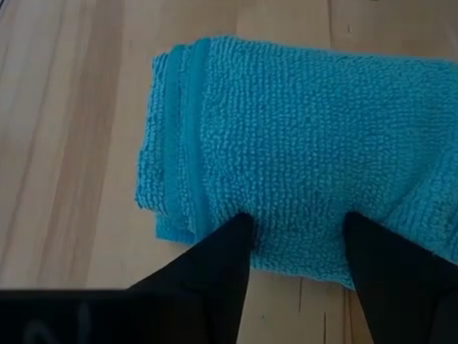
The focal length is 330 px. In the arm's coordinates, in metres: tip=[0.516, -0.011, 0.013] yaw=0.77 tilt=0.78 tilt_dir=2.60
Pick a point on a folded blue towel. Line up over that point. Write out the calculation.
Folded blue towel: at (303, 157)
Going straight down, the gripper lands at: (305, 232)
Gap right in the picture ≈ 0.003 m
Gap up in the picture ≈ 0.018 m
Picture right, in the arm's axes = (cos(yaw), sin(yaw)) = (cos(0.77), sin(0.77)) = (0.718, 0.696)
Picture up, in the arm's axes = (-sin(yaw), cos(yaw)) = (-0.696, 0.718)
Move = gap right × picture right + gap up × picture up = 0.003 × (0.718, 0.696) + 0.018 × (-0.696, 0.718) = (-0.010, 0.015) m
Target = tip + move = (0.516, -0.011) + (-0.010, 0.015) = (0.506, 0.004) m
Distance to move = √((-0.010)² + 0.015²) = 0.018 m
Lined up before moving (within 0.02 m)? 0.018 < 0.02, so yes
